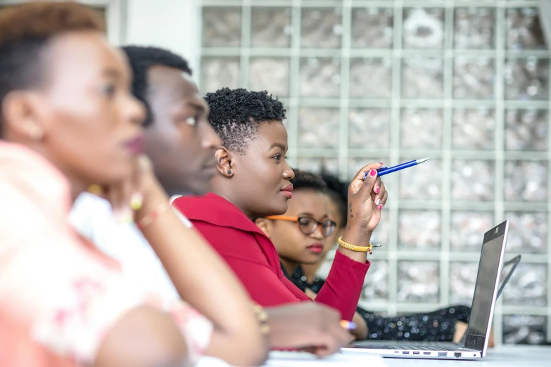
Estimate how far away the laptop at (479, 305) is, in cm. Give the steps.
Edge pixels: (352, 350), (507, 220)
True size ≈ 38.0 cm
Apparent size = √((507 - 352)² + (350 - 220)²) = 202 px
Focal length ≈ 1600 px
Distance from the camera = focal length · true size / apparent size = 1600 · 38.0 / 202 = 301.0 cm
